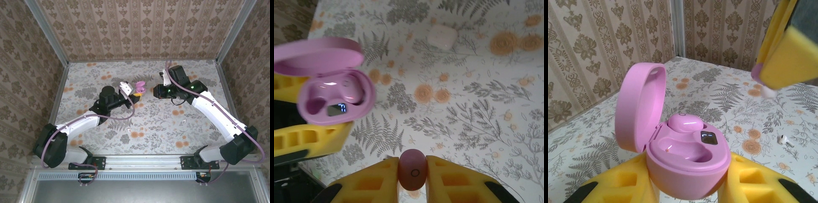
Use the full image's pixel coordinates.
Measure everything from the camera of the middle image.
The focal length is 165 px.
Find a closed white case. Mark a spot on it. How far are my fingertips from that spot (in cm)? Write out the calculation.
Where the fingertips would meet: pixel (412, 164), depth ≈ 9.3 cm
Closed white case: pixel (443, 37), depth ≈ 32.5 cm
Ahead = object depth − fingertip depth = 32.5 − 9.3 = 23.2 cm
Right of the fingertips ≈ 6.4 cm
Down from the fingertips ≈ -16.3 cm
Straight-line distance = √(ahead² + right² + down²) = √(23.2² + 6.4² + (-16.3)²) = 29.1 cm
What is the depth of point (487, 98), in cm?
29.3
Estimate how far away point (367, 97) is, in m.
0.12
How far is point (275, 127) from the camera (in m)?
0.15
